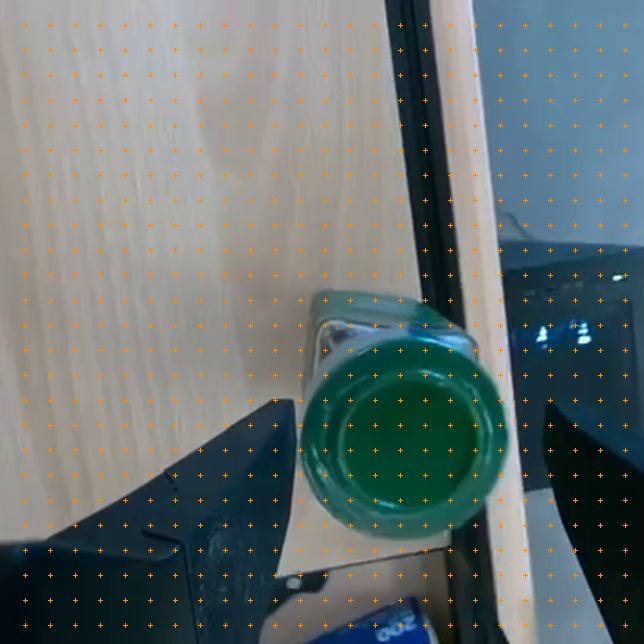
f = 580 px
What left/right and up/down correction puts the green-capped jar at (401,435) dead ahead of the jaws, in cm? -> Correction is 0.4 centimetres left and 0.7 centimetres down.
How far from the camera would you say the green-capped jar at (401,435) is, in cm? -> 11.7 centimetres or so.
